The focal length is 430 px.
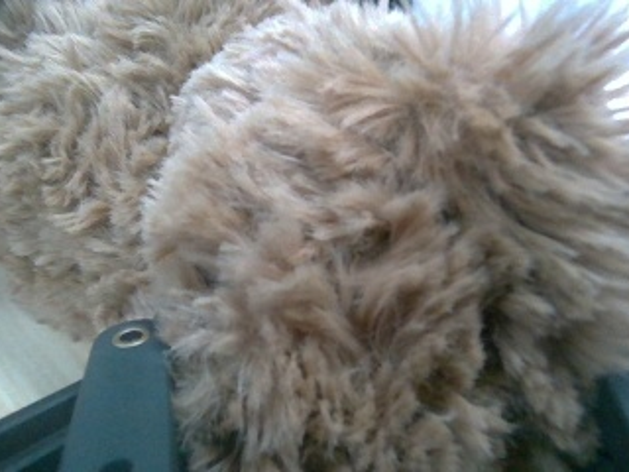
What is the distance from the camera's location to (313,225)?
0.063m

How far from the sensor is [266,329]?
62 millimetres

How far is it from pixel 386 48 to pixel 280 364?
0.172 ft

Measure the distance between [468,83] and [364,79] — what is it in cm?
1.6

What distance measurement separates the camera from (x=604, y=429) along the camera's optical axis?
62 millimetres

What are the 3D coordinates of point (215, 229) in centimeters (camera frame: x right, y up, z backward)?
(-1.6, 0.1, -6.8)

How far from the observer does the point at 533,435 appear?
63 millimetres

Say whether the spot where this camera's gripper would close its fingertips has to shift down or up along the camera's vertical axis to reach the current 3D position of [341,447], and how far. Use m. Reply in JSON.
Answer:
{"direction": "down", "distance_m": 0.023}

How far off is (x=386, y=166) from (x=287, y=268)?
0.069 ft

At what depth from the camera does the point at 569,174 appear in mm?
61

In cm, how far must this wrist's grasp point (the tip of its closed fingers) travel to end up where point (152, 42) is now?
7.9

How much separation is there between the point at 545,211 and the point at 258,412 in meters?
0.050

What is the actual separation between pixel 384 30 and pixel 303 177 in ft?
0.096

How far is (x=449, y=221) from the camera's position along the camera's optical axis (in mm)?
63

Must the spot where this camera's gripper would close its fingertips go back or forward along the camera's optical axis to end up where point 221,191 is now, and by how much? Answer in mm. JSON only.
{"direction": "back", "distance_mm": 44}

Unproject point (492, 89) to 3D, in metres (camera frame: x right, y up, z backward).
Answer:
(0.026, 0.022, -0.063)

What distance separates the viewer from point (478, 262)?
0.062 m

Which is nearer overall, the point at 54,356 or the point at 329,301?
the point at 329,301

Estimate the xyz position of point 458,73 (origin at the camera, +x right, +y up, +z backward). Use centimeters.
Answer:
(2.2, 2.5, -6.5)

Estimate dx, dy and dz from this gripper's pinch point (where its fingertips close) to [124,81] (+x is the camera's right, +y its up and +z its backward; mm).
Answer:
(-60, 48, -3)

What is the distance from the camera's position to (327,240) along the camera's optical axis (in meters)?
0.063

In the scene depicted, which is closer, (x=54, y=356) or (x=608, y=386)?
(x=608, y=386)

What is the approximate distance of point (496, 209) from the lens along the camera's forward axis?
0.203ft
